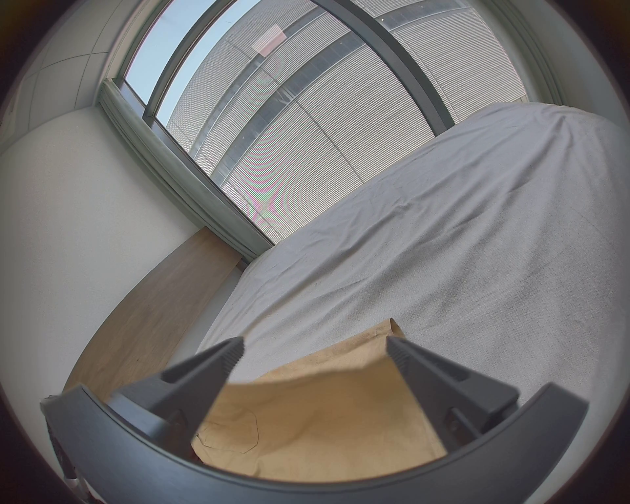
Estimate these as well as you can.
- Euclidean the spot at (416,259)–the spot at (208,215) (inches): 51.2
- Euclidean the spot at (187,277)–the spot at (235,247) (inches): 16.9
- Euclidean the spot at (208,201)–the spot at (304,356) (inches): 46.9
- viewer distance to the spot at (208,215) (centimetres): 110.8
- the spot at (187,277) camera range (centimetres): 92.1
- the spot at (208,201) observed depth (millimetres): 1041
